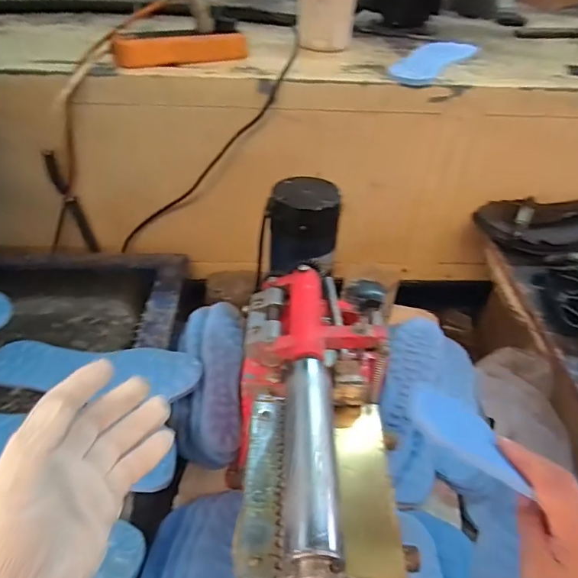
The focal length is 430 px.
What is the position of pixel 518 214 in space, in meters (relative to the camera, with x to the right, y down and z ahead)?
(0.342, -0.111, 0.638)

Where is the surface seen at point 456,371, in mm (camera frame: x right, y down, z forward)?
(241, 119, 608)

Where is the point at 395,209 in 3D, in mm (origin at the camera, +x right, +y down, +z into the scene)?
(178, -131, 714)

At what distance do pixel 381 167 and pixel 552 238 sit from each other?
0.882ft

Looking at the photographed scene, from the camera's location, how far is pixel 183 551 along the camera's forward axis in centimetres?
42.6

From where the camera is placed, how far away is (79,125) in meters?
0.63

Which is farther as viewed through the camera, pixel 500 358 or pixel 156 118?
pixel 156 118

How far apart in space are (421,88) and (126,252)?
0.52m

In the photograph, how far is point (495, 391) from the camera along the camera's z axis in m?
0.59

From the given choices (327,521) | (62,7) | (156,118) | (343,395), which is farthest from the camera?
(62,7)

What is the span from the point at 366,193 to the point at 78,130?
17.31 inches

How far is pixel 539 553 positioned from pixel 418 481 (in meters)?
0.22

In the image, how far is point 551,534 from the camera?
30.4 centimetres

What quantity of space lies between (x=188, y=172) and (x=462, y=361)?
55.7cm

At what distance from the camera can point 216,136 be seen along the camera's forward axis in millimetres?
756

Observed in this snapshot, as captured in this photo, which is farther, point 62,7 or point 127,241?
point 62,7

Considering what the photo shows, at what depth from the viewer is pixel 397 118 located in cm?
62.3

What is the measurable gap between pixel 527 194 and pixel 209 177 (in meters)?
0.50

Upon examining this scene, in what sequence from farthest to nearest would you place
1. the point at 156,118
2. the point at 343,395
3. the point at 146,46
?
the point at 156,118 → the point at 146,46 → the point at 343,395

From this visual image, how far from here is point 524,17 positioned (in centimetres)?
98.5

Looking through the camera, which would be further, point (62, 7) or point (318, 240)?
point (62, 7)

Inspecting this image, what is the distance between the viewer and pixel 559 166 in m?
0.66

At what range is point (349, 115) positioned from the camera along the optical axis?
24.58 inches
